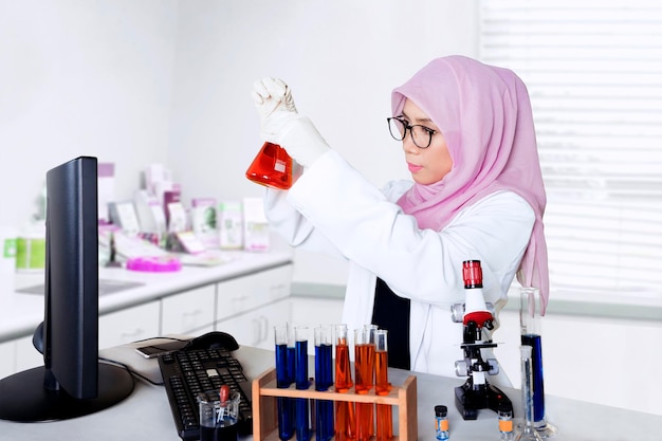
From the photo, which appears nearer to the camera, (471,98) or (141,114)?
(471,98)

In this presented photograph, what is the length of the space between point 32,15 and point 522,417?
2.32 metres

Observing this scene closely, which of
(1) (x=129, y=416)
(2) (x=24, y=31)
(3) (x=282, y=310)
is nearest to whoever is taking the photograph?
(1) (x=129, y=416)

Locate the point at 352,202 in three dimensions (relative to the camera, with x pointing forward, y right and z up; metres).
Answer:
(1.31, 0.04, 0.03)

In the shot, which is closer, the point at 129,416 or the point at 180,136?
the point at 129,416

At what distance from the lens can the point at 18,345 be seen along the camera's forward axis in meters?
1.83

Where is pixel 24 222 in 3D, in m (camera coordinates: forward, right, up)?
(2.62, -1.12, -0.01)

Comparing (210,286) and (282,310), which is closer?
(210,286)

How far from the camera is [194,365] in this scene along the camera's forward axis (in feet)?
4.33

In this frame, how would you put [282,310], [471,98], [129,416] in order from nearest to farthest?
[129,416] → [471,98] → [282,310]

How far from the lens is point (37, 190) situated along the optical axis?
2.68m

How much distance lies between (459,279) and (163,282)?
4.48ft

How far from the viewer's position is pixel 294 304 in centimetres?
336

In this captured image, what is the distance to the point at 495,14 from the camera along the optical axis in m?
3.10

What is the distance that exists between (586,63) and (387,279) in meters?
2.07

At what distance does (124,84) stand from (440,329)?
7.25ft

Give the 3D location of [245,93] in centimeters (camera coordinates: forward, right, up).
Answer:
(341, -41, 61)

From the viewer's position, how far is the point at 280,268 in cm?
325

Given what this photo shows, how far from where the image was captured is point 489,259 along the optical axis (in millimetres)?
1409

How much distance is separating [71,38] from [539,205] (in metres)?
2.07

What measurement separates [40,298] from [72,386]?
1.15 m

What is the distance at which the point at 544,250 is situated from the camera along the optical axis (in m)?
1.53

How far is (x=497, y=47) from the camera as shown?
122 inches
